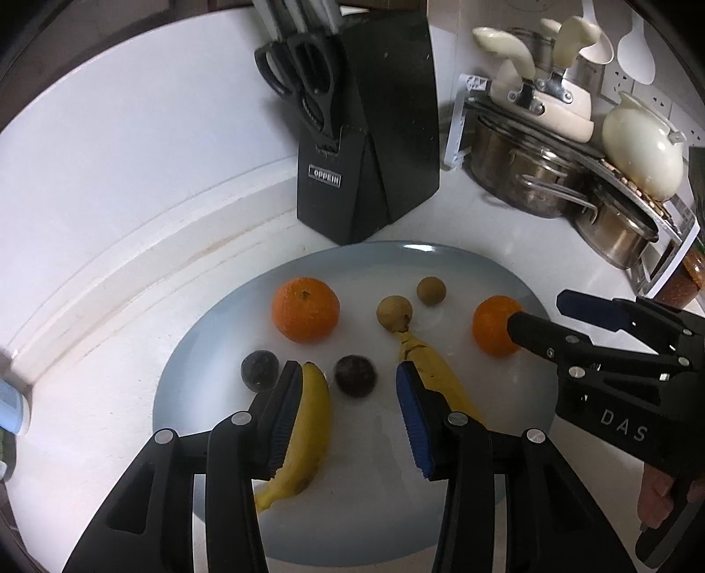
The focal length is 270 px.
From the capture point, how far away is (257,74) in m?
0.179

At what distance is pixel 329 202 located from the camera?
24.2 cm

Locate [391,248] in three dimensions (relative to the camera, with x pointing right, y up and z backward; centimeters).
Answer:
(3.7, 4.4, -23.2)

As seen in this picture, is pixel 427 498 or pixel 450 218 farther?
pixel 450 218

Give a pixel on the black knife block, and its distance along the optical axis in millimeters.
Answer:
[368, 146], 186 millimeters

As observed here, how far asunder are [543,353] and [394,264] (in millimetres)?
148

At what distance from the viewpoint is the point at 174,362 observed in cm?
16.1

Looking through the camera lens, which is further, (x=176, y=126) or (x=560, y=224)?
(x=560, y=224)

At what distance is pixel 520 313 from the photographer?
0.131 m

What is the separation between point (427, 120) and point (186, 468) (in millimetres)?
301

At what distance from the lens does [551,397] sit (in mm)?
145

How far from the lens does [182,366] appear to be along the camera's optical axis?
0.537 feet

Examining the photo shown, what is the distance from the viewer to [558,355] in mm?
93

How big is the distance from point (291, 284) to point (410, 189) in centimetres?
17.9

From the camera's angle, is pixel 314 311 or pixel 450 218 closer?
pixel 314 311

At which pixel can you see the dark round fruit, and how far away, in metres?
(354, 375), 0.160 metres

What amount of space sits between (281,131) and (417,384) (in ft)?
0.901

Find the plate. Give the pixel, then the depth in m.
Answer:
[493, 273], 0.217 m

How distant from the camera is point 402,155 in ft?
0.730

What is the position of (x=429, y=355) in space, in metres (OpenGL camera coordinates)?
(0.051, -0.036, -0.163)
